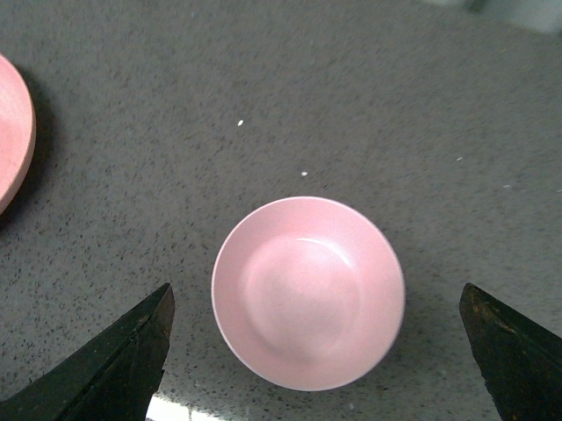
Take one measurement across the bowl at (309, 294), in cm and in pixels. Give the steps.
Actual span ≈ 12.3 cm
Edge pixels: (212, 293), (404, 293)
Apparent span = 404 - 212 = 192 px
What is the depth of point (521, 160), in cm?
30.9
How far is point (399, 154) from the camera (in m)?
0.31
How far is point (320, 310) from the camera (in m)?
0.26
